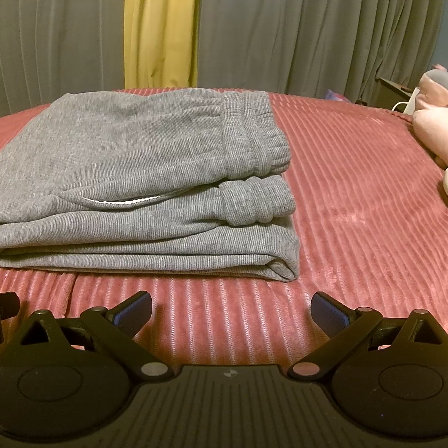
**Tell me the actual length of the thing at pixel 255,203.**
About 4.8 cm

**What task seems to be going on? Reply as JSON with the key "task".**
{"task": "folding clothes"}

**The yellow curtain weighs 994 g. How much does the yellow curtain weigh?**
994 g

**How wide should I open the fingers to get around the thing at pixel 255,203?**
About 3.3 cm

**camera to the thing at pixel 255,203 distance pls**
About 17.1 cm

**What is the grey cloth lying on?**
The grey cloth is lying on a red, ridged bed cover.

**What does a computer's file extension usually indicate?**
It usually indicates the type of file.

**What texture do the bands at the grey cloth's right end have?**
Ribbed

